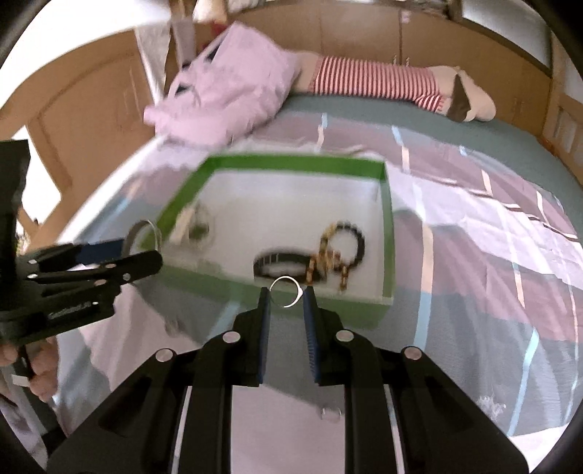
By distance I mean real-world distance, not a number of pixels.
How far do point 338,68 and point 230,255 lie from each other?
2.779 feet

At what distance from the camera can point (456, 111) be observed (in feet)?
1.821

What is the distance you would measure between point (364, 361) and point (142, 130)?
797mm

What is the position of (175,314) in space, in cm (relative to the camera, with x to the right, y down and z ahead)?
(-13.9, 9.5, 24.2)

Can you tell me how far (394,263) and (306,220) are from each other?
16.2cm

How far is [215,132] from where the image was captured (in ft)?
1.554

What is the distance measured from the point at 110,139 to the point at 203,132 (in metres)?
0.310

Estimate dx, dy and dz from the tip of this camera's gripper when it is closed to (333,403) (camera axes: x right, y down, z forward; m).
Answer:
(0.042, 0.118, 0.036)

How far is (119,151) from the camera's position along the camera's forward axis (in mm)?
495

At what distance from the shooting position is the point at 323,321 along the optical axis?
0.295ft

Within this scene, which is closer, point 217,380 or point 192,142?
point 217,380

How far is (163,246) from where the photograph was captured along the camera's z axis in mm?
268

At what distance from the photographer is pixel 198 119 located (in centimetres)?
46.9

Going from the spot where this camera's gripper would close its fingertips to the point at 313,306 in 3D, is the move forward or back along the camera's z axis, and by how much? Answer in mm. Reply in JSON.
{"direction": "back", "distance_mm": 29}

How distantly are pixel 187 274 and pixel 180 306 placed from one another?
69mm

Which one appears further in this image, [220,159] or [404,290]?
[220,159]

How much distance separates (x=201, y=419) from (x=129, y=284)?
0.281m

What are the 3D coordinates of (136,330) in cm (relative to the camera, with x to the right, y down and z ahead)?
(-19.3, 11.8, 22.1)

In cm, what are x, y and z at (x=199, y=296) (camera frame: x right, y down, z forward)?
(-10.9, 7.2, 25.6)

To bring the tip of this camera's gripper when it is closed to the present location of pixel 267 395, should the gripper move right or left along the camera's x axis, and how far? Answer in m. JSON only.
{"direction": "left", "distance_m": 0.021}

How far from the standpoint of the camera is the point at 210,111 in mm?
495

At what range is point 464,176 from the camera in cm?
34.9

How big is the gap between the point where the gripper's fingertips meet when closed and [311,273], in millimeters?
95

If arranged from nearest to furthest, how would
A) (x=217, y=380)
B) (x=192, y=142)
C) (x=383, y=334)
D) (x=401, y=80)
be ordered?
(x=217, y=380)
(x=383, y=334)
(x=192, y=142)
(x=401, y=80)

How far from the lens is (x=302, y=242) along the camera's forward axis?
0.292 meters

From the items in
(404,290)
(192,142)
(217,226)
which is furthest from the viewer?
(192,142)

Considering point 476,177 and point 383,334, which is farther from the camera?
point 476,177
